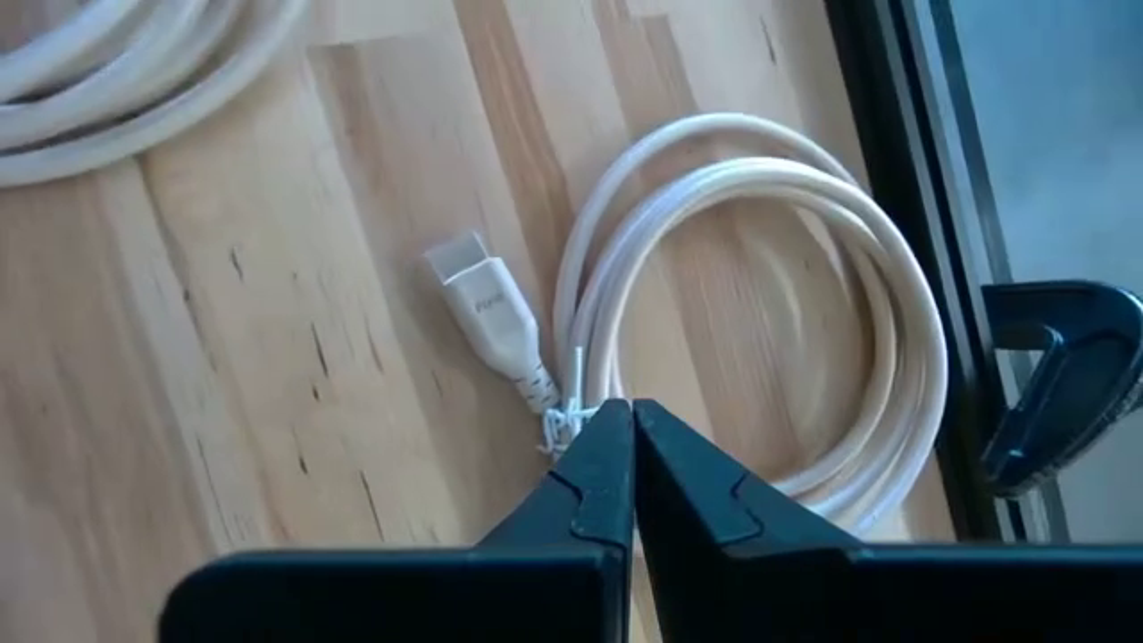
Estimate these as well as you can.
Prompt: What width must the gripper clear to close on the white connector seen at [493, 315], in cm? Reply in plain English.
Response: Around 1.9 cm, I'd say.

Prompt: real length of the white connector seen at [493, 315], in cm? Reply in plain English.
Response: Estimated 5.7 cm.

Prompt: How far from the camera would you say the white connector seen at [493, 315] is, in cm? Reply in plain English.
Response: Roughly 16.6 cm from the viewpoint.

